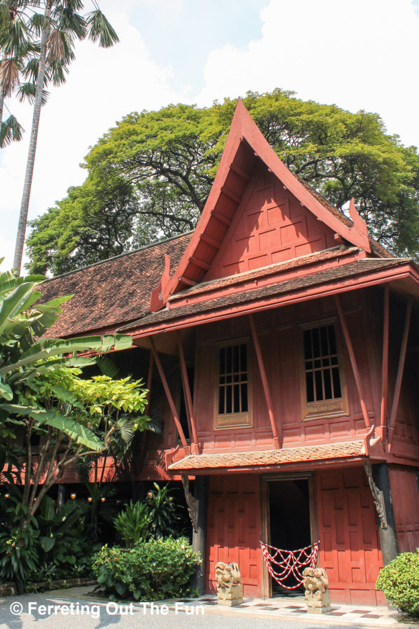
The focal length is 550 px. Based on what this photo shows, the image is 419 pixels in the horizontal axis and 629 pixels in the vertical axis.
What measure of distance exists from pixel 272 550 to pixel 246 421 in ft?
10.9

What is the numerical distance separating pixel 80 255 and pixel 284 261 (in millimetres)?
20717

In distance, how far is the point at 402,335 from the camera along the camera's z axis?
37.3ft

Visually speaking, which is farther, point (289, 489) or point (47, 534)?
point (289, 489)

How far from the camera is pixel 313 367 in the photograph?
10.7 m

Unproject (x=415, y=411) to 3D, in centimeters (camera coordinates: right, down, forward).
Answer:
(418, 197, 1109)

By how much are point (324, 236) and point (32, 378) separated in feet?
21.5

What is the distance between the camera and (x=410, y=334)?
1154cm

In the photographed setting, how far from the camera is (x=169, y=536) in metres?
11.4

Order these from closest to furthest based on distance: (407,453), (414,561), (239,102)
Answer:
(414,561), (407,453), (239,102)

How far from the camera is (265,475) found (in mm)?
10844

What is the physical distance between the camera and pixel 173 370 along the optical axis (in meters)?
13.6

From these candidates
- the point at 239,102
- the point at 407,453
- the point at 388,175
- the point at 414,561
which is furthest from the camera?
the point at 388,175

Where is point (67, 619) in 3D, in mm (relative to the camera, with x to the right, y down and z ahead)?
(-2177, 4659, 8359)

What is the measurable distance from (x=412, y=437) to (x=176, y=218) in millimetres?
22989

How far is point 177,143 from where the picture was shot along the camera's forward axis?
2789 cm

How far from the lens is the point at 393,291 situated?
1009 cm

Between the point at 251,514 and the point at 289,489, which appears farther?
the point at 289,489

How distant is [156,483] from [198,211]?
21208 mm

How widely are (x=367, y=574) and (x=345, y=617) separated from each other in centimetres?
112

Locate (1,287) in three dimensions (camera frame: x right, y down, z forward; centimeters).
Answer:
(-395, -51, 1039)

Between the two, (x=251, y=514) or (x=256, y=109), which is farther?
(x=256, y=109)

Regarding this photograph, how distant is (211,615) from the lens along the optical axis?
865cm
